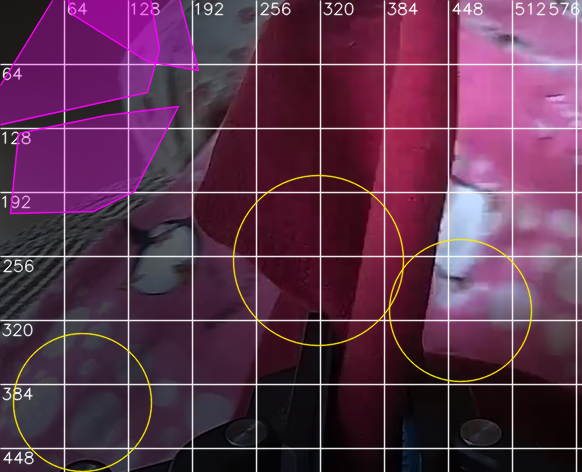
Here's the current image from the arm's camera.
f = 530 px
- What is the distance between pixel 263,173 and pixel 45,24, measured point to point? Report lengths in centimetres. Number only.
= 124
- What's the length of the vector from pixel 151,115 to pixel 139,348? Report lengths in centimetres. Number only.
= 24
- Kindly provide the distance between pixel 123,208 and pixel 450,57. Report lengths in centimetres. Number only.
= 18
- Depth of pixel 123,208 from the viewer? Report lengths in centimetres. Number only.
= 24
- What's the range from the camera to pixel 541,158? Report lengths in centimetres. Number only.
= 20
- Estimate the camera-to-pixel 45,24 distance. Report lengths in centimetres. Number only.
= 110
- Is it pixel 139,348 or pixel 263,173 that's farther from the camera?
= pixel 139,348
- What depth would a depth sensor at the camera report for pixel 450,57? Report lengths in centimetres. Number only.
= 10
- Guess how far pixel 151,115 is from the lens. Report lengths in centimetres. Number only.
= 38
